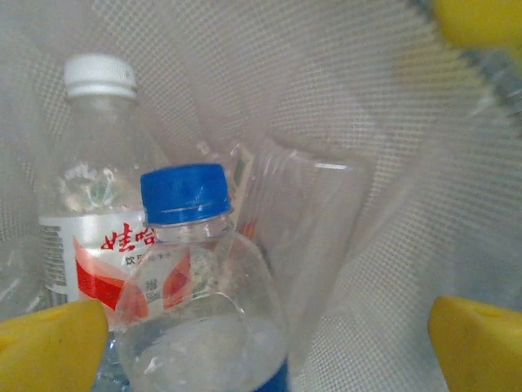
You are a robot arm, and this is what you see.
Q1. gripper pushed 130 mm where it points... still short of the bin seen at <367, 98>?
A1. Nope.

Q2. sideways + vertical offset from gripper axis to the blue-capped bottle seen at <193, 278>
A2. 24 mm left, 1 mm up.

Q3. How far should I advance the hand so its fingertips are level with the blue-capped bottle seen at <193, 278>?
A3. Roughly 14 mm.

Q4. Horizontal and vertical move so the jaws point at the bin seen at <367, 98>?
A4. 46 mm right, 49 mm up.

